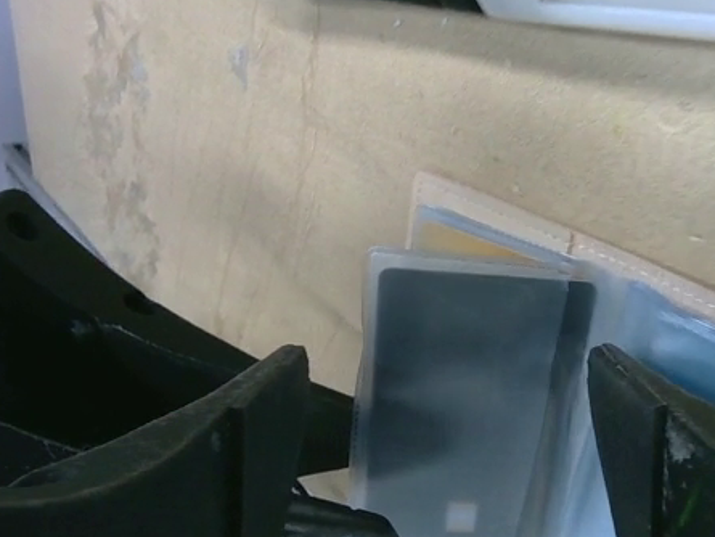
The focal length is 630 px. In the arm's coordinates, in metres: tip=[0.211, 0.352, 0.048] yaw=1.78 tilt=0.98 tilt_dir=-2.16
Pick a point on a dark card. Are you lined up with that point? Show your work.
Dark card: at (466, 394)
Going straight down, the gripper lands at: (447, 357)
Error right in the picture ≈ 0.004 m
Error up in the picture ≈ -0.009 m
Picture right, in the arm's axes = (cos(yaw), sin(yaw)) = (cos(1.78), sin(1.78)) = (-0.208, 0.978)
Picture up, in the arm's axes = (-sin(yaw), cos(yaw)) = (-0.978, -0.208)
Move = error right × picture right + error up × picture up = 0.004 × (-0.208, 0.978) + (-0.009) × (-0.978, -0.208) = (0.008, 0.006) m
Target = tip + move = (0.211, 0.352) + (0.008, 0.006) = (0.219, 0.358) m
Distance to move = √(0.008² + 0.006²) = 0.010 m
Lined up (within 0.02 m)? 0.010 < 0.02, so yes
